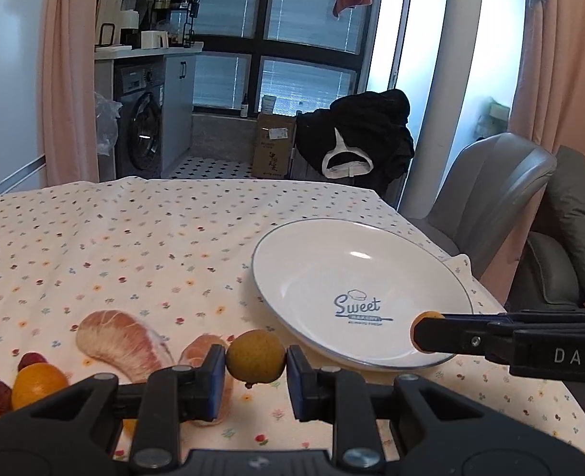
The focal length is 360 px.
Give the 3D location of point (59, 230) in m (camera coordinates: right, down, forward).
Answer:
(-0.269, -0.014, 0.351)

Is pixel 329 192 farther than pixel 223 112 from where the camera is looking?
No

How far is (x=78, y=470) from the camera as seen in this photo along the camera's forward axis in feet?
0.145

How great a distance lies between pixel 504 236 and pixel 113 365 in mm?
1036

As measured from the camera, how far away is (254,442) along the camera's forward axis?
0.636 feet

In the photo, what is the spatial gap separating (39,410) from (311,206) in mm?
467

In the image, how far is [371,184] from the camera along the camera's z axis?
1248 millimetres

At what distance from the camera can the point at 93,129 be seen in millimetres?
1121

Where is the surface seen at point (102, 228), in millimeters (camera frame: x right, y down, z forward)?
(-216, -14, 367)

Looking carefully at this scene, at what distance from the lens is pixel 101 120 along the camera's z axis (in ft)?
4.148

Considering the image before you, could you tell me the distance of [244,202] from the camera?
1.598ft

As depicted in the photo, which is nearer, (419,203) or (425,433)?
(425,433)

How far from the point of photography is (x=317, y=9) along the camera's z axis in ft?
7.619

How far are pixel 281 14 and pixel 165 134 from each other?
1.308 meters

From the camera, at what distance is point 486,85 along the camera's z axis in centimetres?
111.8

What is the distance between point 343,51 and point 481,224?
2.003 m

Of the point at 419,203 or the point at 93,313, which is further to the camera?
the point at 419,203
